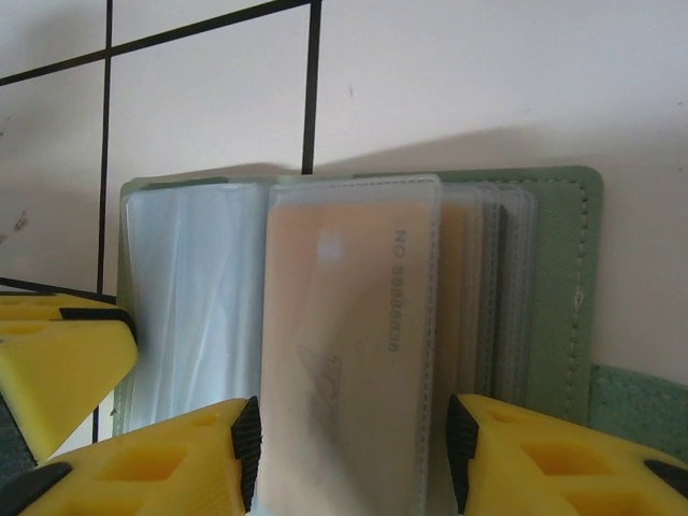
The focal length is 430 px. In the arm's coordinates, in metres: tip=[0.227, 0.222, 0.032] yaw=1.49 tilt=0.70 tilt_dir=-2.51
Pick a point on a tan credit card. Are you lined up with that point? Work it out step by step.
Tan credit card: at (349, 289)
Spot straight below the gripper: (388, 398)
Offset right in the image ≈ -0.011 m
Offset up in the image ≈ 0.028 m
Image right, in the arm's axes = (cos(yaw), sin(yaw)) = (cos(1.49), sin(1.49)) = (0.081, 0.997)
Image up, in the arm's axes = (-sin(yaw), cos(yaw)) = (-0.997, 0.081)
Move = offset right * image right + offset up * image up = -0.011 * (0.081, 0.997) + 0.028 * (-0.997, 0.081) = (-0.029, -0.009) m
Goal = tip + move = (0.227, 0.222) + (-0.029, -0.009) = (0.198, 0.213) m
Distance to move = sqrt((-0.029)^2 + (-0.009)^2) = 0.030 m
Lined up (within 0.02 m)? 0.030 >= 0.02, so no
